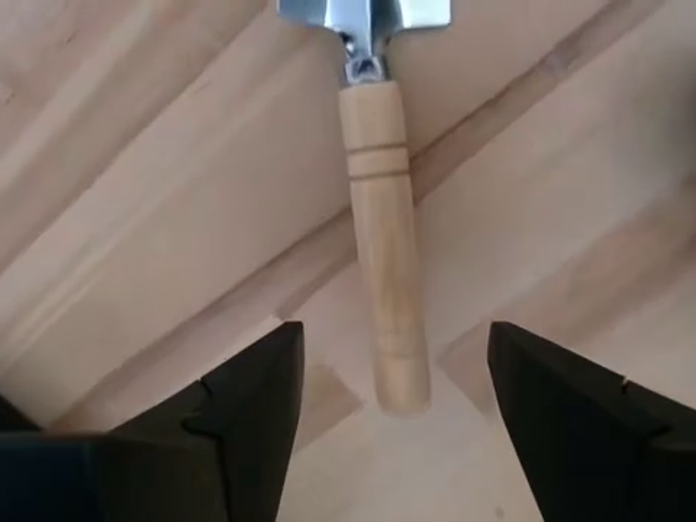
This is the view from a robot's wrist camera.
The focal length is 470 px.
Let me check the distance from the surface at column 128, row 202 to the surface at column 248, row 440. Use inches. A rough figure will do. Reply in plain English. Between the surface at column 128, row 202 and the surface at column 248, row 440, the distance is 4 inches.
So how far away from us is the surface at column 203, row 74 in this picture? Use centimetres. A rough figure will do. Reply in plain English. Measured from the camera, the surface at column 203, row 74 is 14 centimetres away.
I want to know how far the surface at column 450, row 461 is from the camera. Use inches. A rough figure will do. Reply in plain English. In camera coordinates, the surface at column 450, row 461 has a depth of 7 inches.
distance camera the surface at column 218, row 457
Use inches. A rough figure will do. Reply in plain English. Looking through the camera, the surface at column 218, row 457 is about 2 inches away.
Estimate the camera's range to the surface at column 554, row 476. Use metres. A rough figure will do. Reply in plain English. The surface at column 554, row 476 has a depth from the camera of 0.08 metres.
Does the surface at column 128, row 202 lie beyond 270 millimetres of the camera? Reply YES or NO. NO.
